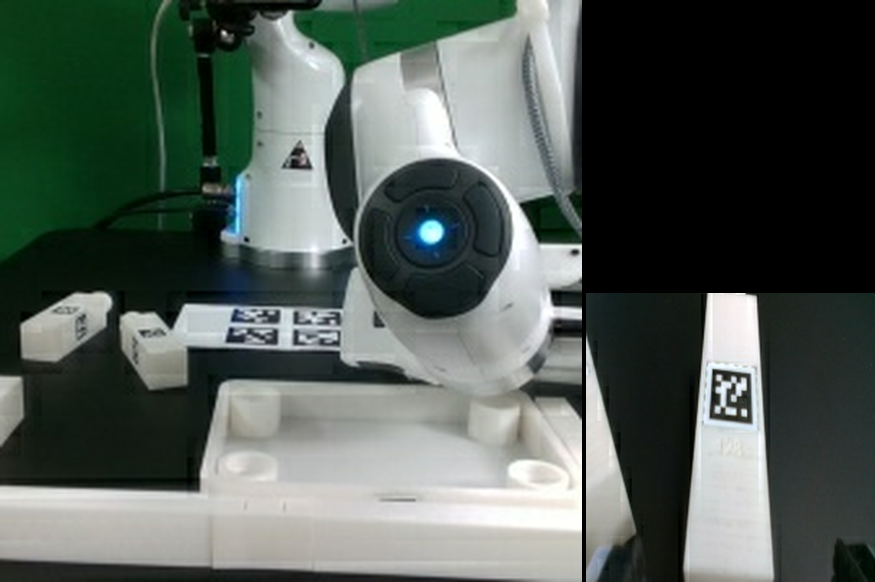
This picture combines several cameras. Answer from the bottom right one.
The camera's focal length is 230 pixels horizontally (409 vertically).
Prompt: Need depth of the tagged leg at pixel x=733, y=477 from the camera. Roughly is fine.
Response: 9cm

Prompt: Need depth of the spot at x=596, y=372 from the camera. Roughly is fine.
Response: 15cm

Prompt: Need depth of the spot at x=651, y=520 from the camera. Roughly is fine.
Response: 11cm

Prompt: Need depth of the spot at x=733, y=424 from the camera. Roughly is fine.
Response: 10cm

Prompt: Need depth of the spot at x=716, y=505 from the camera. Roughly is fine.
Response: 8cm

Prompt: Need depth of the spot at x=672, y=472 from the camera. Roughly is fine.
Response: 12cm

